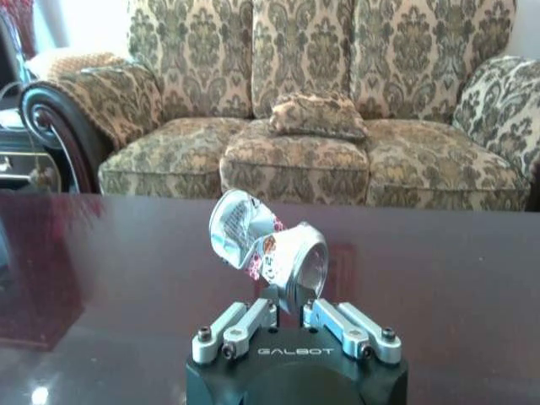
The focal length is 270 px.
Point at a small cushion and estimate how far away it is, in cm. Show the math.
Pixel: (320, 116)
Edge pixels: (272, 110), (361, 117)
Size in the image = √((361 - 272)² + (117 - 110)²) = 89 px
Actual size ≈ 37.9 cm
Distance from the camera = focal length · actual size / size in the image = 270 · 37.9 / 89 = 115.0 cm
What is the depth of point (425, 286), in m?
0.456
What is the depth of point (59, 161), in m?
1.265
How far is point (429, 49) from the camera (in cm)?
136.7
